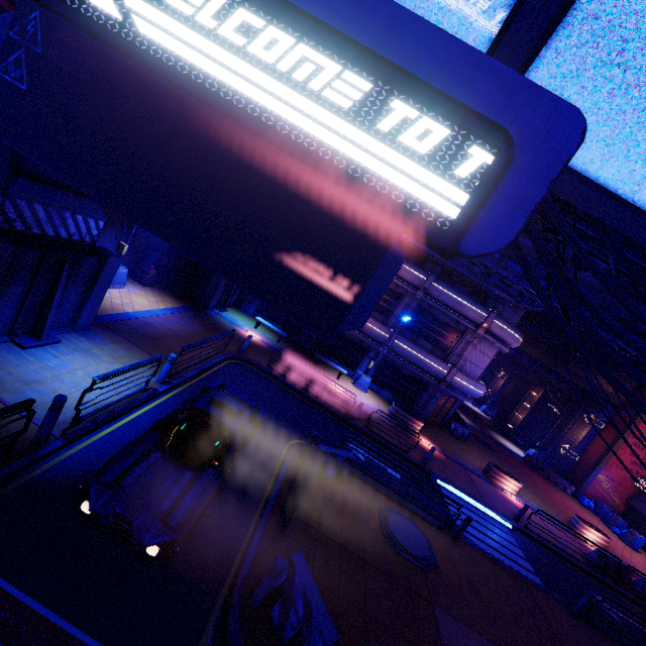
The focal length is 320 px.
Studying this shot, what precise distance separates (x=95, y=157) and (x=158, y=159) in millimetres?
384

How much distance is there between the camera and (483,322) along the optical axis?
72.0 feet

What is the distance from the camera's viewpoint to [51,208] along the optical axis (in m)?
8.27

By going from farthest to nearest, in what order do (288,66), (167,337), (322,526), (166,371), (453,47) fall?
1. (167,337)
2. (166,371)
3. (322,526)
4. (288,66)
5. (453,47)

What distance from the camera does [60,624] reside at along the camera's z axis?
4.53 metres

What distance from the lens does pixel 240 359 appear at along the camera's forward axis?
16.4 m

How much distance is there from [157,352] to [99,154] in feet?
38.4

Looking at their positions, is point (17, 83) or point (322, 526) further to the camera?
point (322, 526)

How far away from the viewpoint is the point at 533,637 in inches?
371

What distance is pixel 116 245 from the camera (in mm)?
15633

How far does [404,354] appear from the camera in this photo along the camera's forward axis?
2292 cm

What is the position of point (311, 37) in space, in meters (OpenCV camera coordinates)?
(-0.06, -1.51, 1.71)

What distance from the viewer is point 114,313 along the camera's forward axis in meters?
13.1

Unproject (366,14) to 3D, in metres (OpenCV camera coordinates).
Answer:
(0.22, -1.57, 1.64)

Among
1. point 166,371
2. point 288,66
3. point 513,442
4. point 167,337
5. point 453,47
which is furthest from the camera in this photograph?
point 513,442

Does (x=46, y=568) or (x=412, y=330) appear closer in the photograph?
(x=46, y=568)

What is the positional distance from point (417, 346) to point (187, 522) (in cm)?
1941

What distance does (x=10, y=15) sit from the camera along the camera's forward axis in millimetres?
1807

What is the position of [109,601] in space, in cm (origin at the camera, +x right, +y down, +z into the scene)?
(-334, 435, 505)

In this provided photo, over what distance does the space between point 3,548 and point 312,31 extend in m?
7.64

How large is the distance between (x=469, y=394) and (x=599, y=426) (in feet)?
58.7

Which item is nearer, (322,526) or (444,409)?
(322,526)

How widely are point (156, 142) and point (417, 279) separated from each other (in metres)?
21.8
